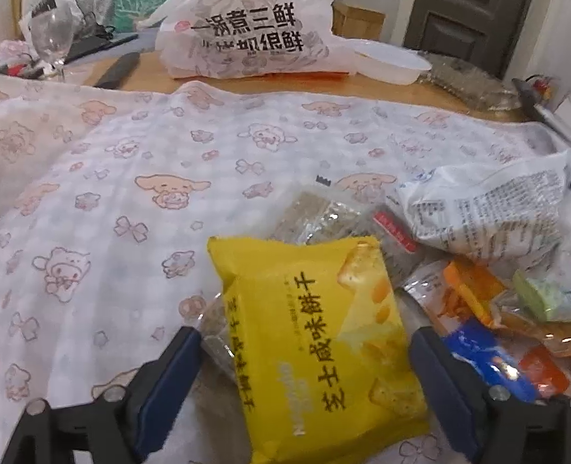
At which pixel can you see a yellow cracker packet, and how far away, in inches?
(323, 354), 3.9 inches

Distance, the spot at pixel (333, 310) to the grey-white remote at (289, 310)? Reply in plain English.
I can't find the grey-white remote in this picture.

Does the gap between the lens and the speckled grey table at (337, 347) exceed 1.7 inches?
I can't find the speckled grey table in this picture.

What distance separates the white plastic shopping bag at (252, 37) from the camera? Reply in plain English.
Around 11.1 inches.

distance the wooden table at (146, 74) and the spot at pixel (344, 454)
Reply in plain English.
Close to 18.0 inches.

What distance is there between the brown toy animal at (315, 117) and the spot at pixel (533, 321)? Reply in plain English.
I can't find the brown toy animal in this picture.

